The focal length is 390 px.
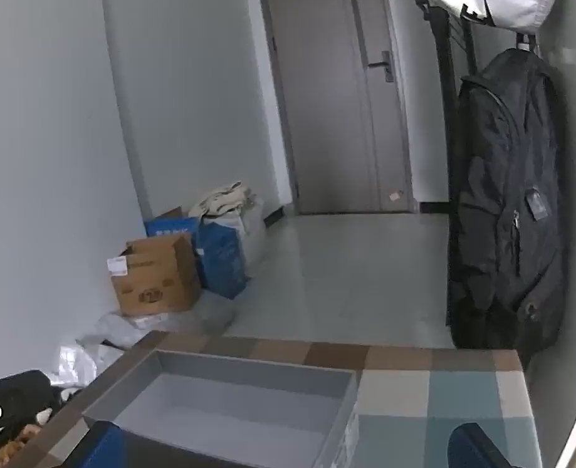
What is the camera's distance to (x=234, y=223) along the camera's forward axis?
160.1 cm

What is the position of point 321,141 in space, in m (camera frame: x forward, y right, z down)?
(2.561, 0.220, -0.627)

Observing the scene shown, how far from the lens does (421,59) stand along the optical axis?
2147 mm

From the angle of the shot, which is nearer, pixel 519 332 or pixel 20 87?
pixel 519 332

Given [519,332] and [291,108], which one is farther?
[291,108]

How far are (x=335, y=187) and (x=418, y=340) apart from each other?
1668mm

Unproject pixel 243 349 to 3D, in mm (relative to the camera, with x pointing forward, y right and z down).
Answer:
(410, -49, 126)

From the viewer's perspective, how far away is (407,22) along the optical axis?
6.876 feet

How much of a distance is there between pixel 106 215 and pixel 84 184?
146 millimetres

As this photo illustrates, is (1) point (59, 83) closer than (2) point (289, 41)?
Yes

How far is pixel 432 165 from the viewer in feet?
7.657

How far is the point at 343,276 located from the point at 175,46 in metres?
1.356

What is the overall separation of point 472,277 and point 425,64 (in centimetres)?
209.5

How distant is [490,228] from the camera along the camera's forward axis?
17.24 inches

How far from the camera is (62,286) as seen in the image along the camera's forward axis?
3.546 feet

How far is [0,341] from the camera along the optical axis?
0.847 meters

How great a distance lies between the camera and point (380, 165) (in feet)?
8.069

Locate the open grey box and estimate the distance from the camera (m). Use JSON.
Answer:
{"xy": [229, 410], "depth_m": 0.297}
